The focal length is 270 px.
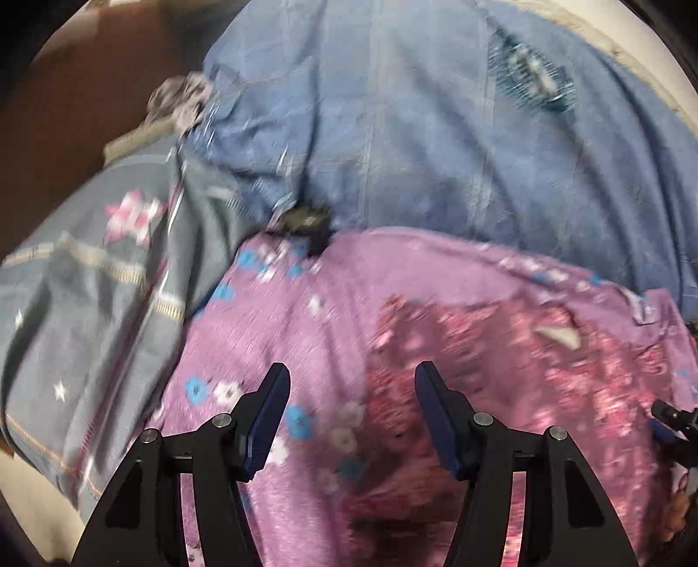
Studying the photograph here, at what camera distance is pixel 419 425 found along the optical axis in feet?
0.564

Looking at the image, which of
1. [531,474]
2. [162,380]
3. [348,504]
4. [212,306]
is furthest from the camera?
[212,306]

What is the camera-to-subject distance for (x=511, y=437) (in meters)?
0.062

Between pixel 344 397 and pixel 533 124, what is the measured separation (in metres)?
0.397

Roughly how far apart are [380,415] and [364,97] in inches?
14.23

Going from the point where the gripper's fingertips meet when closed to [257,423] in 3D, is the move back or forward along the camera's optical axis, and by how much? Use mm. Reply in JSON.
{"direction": "back", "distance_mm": 55}

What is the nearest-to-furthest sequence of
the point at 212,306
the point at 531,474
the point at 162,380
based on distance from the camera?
1. the point at 531,474
2. the point at 162,380
3. the point at 212,306

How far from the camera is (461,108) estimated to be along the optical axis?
0.262 metres

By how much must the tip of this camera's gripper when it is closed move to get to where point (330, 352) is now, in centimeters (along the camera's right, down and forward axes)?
(-1.8, 1.0, 9.2)

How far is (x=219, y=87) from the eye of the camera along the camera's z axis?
0.976ft

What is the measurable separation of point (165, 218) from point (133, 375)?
0.182 metres

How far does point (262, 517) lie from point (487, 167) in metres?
0.423

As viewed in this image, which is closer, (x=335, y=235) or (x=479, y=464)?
(x=479, y=464)

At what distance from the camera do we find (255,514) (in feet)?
0.446

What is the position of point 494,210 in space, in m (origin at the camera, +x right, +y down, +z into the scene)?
(0.184, -0.115, 0.306)

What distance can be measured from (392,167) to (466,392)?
27.4cm

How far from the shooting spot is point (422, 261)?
0.315 m

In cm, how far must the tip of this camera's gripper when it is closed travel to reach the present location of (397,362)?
8.0

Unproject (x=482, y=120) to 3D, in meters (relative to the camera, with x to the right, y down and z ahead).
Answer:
(0.166, -0.227, 0.262)

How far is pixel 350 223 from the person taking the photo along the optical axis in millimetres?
366

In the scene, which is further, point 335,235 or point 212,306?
point 335,235

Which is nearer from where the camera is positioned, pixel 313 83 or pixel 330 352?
pixel 330 352

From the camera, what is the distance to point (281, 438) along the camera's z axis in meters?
0.174

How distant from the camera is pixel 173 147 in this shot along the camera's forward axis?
30.7cm

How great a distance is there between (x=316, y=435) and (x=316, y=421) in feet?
0.037

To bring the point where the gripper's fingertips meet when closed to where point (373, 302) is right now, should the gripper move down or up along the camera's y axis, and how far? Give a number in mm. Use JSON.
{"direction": "up", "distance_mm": 30}

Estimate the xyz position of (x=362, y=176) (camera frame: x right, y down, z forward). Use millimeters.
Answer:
(14, -158, 328)
